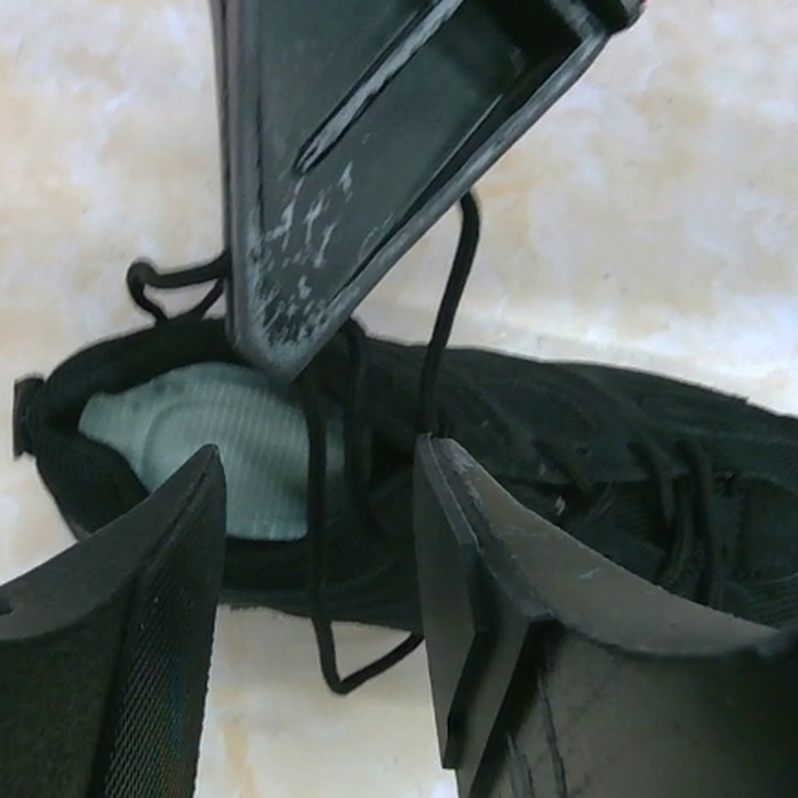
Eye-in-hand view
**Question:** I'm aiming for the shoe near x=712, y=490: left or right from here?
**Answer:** Right!

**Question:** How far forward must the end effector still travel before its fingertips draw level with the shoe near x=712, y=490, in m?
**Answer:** Close to 0.03 m.

